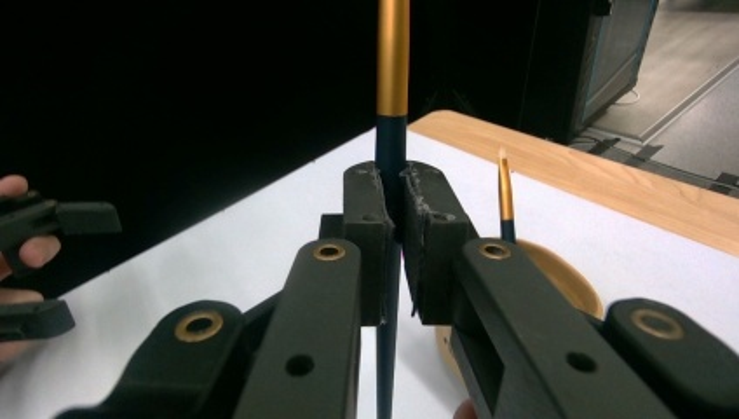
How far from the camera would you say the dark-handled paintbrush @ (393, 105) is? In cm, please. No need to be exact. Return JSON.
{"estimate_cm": 9}
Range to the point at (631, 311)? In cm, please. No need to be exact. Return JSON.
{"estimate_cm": 6}
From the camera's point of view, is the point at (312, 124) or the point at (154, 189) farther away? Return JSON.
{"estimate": "point at (312, 124)"}
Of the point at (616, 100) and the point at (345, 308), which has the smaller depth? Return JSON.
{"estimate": "point at (345, 308)"}
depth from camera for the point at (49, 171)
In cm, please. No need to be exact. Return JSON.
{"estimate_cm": 73}
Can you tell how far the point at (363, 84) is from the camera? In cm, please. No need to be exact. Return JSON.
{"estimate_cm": 127}
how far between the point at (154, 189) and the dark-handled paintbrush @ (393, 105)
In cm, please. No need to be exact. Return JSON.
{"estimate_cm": 94}
